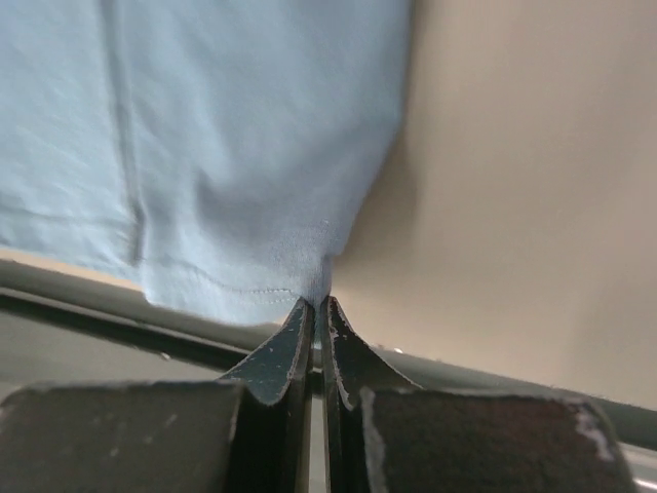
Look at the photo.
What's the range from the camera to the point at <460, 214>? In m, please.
The point at <460, 214> sits about 0.148 m away.

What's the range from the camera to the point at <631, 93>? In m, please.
The point at <631, 93> sits about 0.118 m away.

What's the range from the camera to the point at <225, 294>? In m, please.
The point at <225, 294> sits about 0.174 m away.

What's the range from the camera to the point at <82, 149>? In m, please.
The point at <82, 149> sits about 0.173 m away.

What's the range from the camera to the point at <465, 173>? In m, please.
The point at <465, 173> sits about 0.141 m away.

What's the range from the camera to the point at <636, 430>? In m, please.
The point at <636, 430> sits about 0.168 m away.

